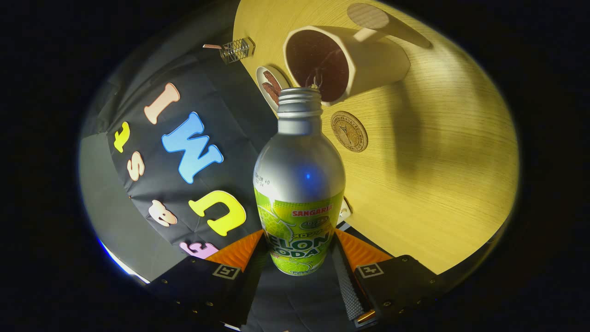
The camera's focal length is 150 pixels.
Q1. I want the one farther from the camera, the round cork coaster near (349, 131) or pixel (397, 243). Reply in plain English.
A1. For the round cork coaster near (349, 131) versus pixel (397, 243), the deeper object is pixel (397, 243).

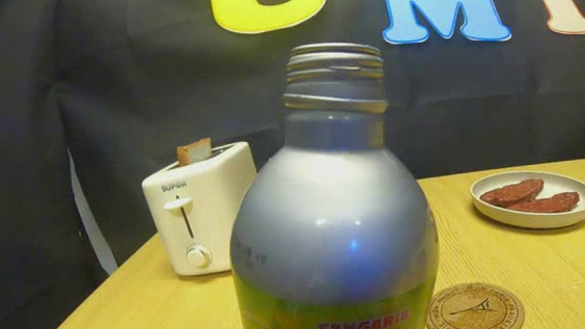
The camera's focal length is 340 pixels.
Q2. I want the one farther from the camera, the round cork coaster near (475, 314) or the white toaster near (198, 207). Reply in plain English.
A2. For the round cork coaster near (475, 314) versus the white toaster near (198, 207), the deeper object is the white toaster.

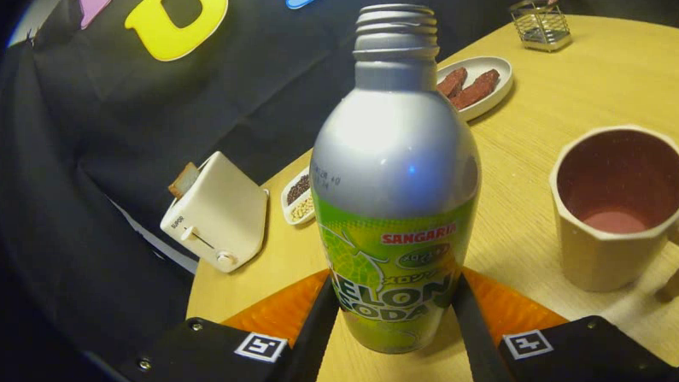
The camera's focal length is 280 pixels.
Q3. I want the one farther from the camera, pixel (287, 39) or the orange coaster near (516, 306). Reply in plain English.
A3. For pixel (287, 39) versus the orange coaster near (516, 306), the deeper object is pixel (287, 39).

